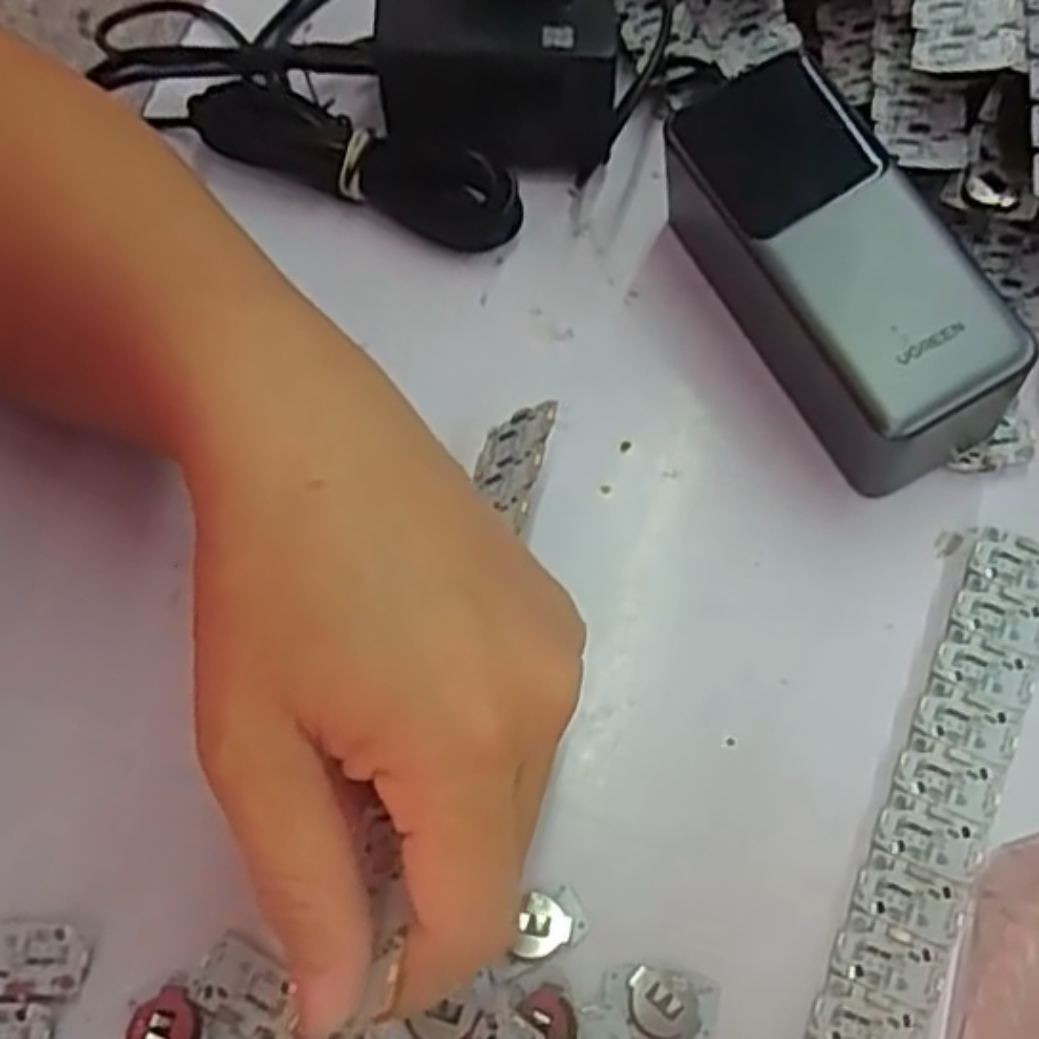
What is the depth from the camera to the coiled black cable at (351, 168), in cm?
35.9
